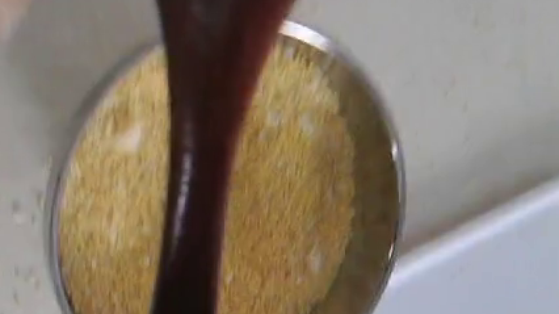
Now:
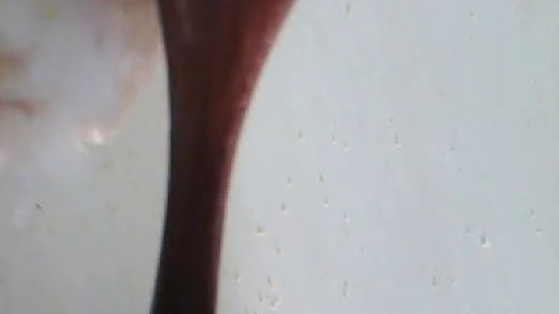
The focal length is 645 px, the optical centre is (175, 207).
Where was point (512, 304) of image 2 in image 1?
[551, 68]
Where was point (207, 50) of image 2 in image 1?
moved
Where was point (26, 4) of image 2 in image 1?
out of view
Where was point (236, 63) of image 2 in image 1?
moved
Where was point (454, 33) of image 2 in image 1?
out of view
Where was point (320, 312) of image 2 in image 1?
[358, 35]
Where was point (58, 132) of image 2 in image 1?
out of view
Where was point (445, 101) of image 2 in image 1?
out of view
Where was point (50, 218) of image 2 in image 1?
out of view
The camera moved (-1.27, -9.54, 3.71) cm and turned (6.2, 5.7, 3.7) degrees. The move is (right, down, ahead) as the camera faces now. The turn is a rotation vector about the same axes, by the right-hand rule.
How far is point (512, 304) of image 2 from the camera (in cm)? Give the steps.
Match in image 1: (551, 68)
Lens distortion: small
Corrected for the turn = (551, 68) rotated by (-6.2, -5.7, -3.7) degrees = (457, 124)
Shift in y = 124 - 304 = -180 px
Pixels from centre = 124 - 207 = -83 px
Depth = (focal length · move down - pixels from centre · move ahead) / shift = (645 · (-9.54) - (-83) · 3.71) / (-180) = (-6153.3 - (-307.93)) / (-180) = -5845.37 / (-180) = 32.5 cm
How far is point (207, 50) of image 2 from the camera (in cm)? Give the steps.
Match in image 1: it moved, so can't triangulate
Estimated depth ≈ 9.5 cm
